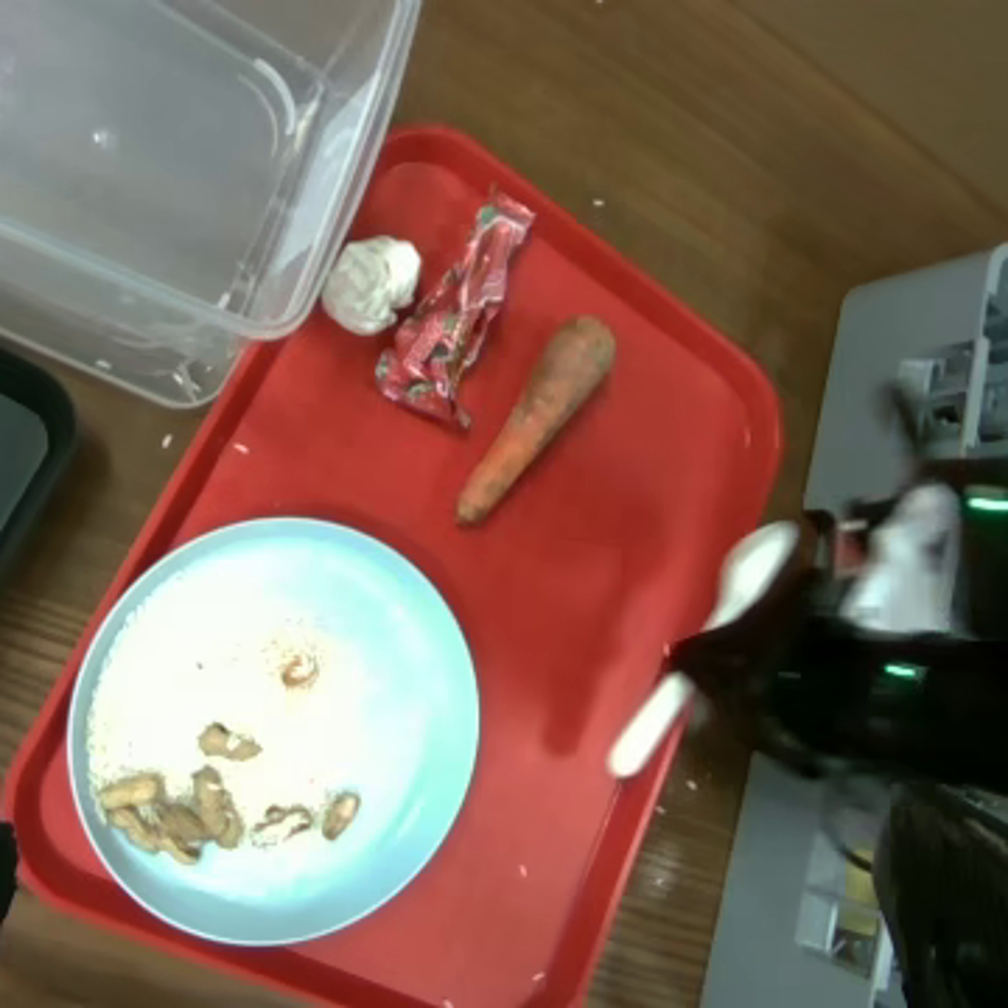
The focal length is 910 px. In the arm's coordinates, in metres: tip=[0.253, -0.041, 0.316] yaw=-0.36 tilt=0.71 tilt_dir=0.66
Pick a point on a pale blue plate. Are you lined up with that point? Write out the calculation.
Pale blue plate: pixel (233, 900)
Spot straight below the gripper: (129, 672)
Gap right in the picture ≈ 0.049 m
Gap up in the picture ≈ -0.098 m
Picture right, in the arm's axes = (cos(yaw), sin(yaw)) = (cos(-0.36), sin(-0.36)) = (0.936, -0.352)
Picture up, in the arm's axes = (-sin(yaw), cos(yaw)) = (0.352, 0.936)
Move = gap right × picture right + gap up × picture up = 0.049 × (0.936, -0.352) + (-0.098) × (0.352, 0.936) = (0.011, -0.109) m
Goal = tip + move = (0.253, -0.041) + (0.011, -0.109) = (0.264, -0.150) m
Distance to move = √(0.011² + (-0.109)²) = 0.110 m
Lined up (within 0.02 m)? 0.110 ≥ 0.02, so no
